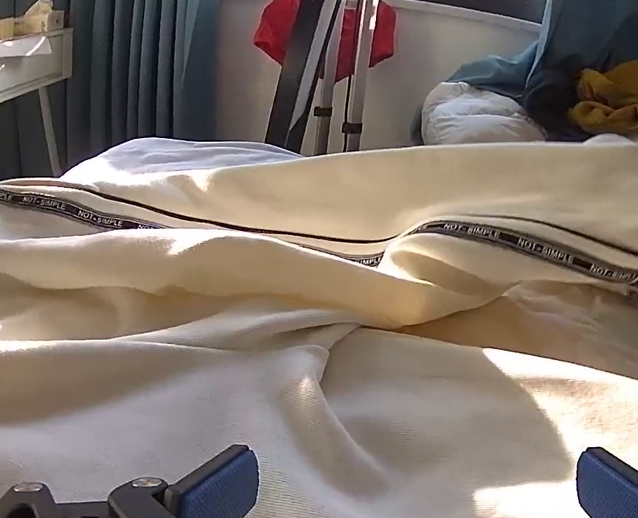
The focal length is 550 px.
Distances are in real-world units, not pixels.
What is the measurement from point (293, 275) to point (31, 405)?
18.8 cm

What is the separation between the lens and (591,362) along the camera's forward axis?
386mm

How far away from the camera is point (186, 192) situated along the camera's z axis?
48.3 cm

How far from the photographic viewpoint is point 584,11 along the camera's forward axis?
1263 mm

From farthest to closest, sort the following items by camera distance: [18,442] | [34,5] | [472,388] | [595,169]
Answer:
[34,5] > [595,169] > [472,388] > [18,442]

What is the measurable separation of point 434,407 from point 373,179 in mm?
234

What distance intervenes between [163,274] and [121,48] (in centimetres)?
154.3

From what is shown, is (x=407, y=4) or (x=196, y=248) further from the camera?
(x=407, y=4)

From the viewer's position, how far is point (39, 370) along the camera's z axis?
0.254 metres

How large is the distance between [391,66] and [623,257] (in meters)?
1.346

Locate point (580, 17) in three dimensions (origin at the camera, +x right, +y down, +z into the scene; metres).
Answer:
(0.673, -0.684, 1.268)

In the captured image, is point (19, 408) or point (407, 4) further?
point (407, 4)

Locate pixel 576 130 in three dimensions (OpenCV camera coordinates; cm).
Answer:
(57.2, -30.8, 112.6)

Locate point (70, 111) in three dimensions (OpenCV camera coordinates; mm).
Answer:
(-868, -517, 1703)

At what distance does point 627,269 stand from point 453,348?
139 millimetres

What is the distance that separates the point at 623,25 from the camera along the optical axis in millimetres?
1275

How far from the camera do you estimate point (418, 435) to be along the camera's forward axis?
29.7cm

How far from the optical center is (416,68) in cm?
155.8

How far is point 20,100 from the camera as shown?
5.589ft

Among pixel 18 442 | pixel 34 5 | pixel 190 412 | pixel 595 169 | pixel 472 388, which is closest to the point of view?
pixel 18 442

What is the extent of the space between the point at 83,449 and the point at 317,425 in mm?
124

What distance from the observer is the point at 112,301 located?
351 millimetres

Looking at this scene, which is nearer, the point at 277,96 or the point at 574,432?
the point at 574,432
